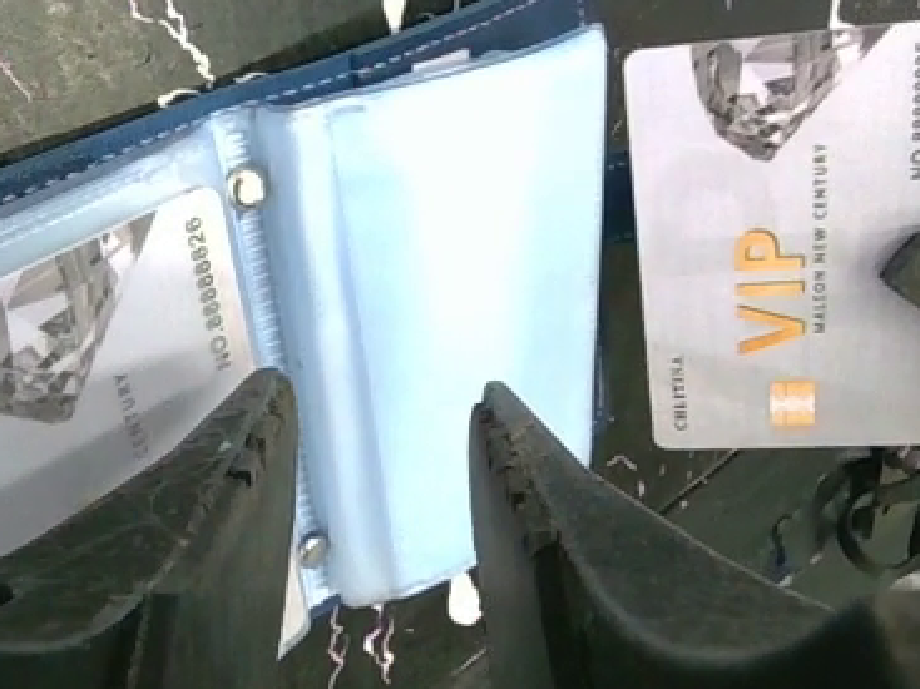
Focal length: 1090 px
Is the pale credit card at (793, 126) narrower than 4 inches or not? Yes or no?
yes
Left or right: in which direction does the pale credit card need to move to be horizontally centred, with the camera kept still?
left
